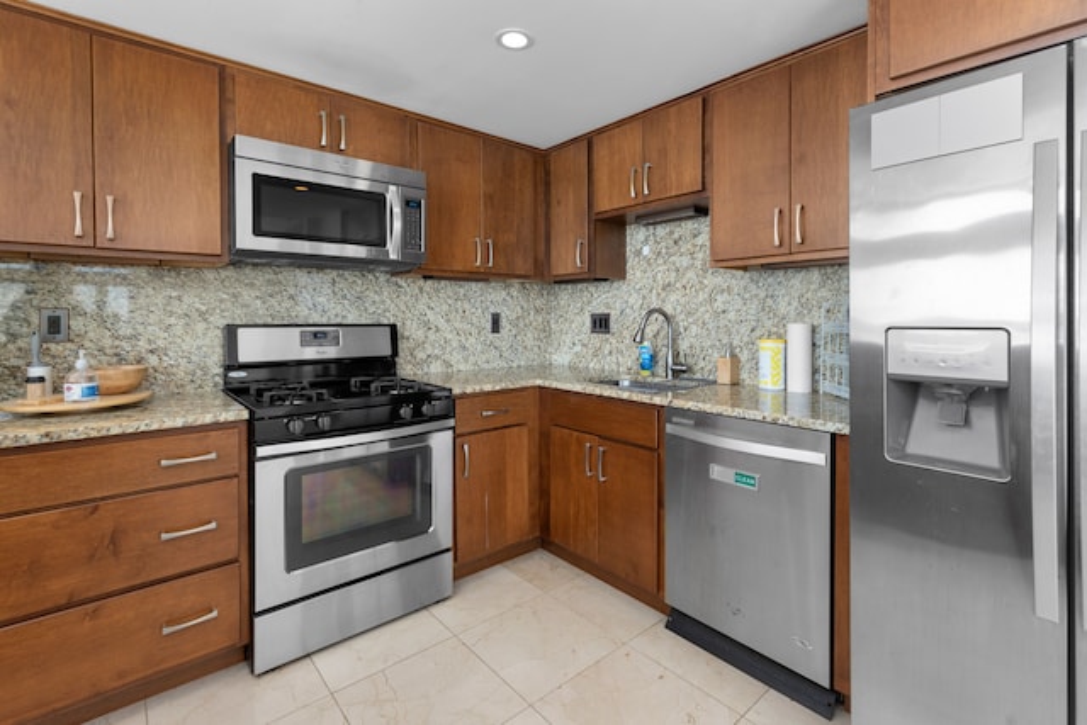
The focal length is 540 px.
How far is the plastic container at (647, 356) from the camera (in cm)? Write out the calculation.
Endpoints: (645, 340), (647, 376)
True size ≈ 19.0 cm
Size in the image = √((647 − 645)² + (376 − 340)²) = 36 px
Depth = focal length × true size ÷ size in the image = 540 × 19.0 ÷ 36 = 285.0 cm
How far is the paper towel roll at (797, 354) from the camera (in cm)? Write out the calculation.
Endpoints: (799, 322), (799, 393)
True size ≈ 29.1 cm
Size in the image = 393 − 322 = 71 px
Depth = focal length × true size ÷ size in the image = 540 × 29.1 ÷ 71 = 221.3 cm
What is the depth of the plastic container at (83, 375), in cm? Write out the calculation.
Endpoints: (80, 349), (80, 401)
True size ≈ 17.5 cm
Size in the image = 401 − 349 = 52 px
Depth = focal length × true size ÷ size in the image = 540 × 17.5 ÷ 52 = 181.7 cm
